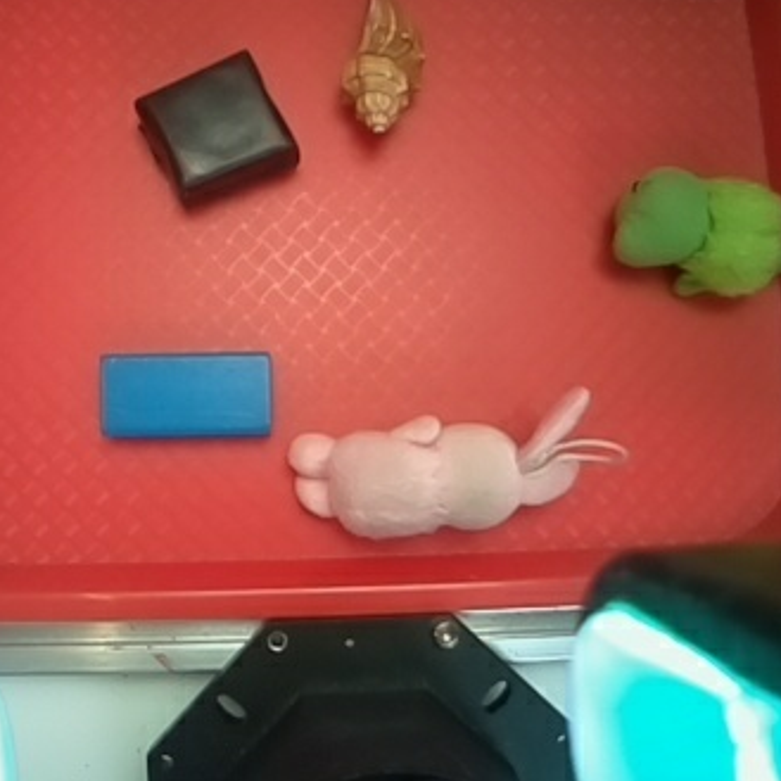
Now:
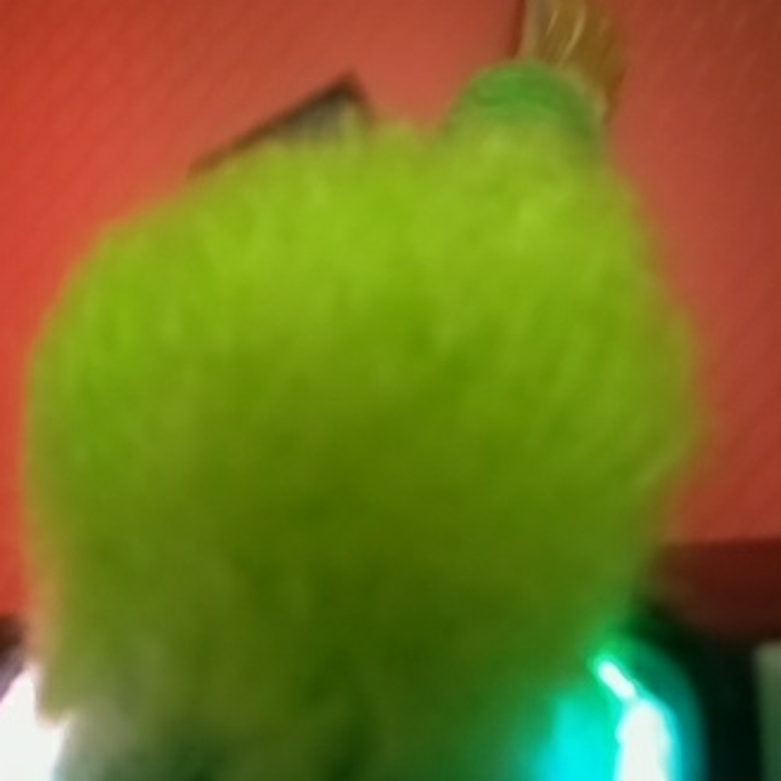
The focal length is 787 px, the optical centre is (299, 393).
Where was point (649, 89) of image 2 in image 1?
[445, 83]
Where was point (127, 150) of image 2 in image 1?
[88, 93]
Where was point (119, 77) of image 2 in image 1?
[86, 43]
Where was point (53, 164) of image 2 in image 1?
[33, 98]
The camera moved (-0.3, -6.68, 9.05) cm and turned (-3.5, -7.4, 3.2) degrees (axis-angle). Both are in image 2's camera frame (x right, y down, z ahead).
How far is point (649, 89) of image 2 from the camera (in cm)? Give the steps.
Same point in image 1: (445, 83)
Lens distortion: too large to triangulate
Depth ≈ 20.3 cm
